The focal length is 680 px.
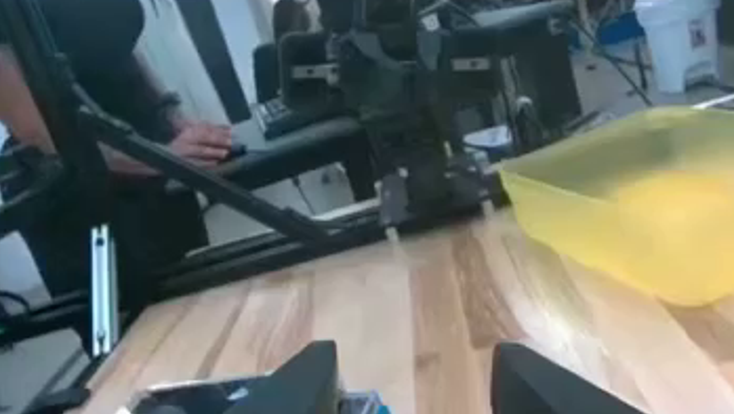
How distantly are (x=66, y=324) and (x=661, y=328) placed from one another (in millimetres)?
672

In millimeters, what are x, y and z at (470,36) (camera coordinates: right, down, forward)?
(89, -146, 603)

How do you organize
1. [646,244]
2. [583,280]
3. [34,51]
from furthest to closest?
1. [34,51]
2. [583,280]
3. [646,244]

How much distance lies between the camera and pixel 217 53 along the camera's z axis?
4812 mm

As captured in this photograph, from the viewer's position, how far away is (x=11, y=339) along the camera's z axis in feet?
2.702

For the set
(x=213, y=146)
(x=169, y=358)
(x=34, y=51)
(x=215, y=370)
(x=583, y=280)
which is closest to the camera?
(x=583, y=280)

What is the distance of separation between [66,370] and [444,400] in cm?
43.4

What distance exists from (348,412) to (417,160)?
424 millimetres

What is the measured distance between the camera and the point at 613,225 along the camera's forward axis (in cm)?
48.4

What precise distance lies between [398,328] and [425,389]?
0.338ft

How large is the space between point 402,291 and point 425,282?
0.023 meters

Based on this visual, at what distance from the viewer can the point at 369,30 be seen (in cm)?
60.0

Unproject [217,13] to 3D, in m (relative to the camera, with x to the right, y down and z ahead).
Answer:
(-1.025, -1.317, 4.739)

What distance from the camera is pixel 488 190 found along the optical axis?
749mm

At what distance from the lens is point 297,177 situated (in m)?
1.205

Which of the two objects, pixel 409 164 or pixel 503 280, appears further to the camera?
pixel 409 164

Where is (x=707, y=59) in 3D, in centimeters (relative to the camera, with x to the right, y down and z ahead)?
(201.7, -86.7, 414.0)

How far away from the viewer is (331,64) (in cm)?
58.0

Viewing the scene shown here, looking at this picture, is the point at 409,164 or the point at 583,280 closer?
the point at 583,280

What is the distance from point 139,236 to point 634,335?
1.859 feet

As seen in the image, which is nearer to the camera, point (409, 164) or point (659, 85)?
point (409, 164)

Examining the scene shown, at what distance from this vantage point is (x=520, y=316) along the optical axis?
0.510 meters

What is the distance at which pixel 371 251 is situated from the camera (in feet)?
2.429
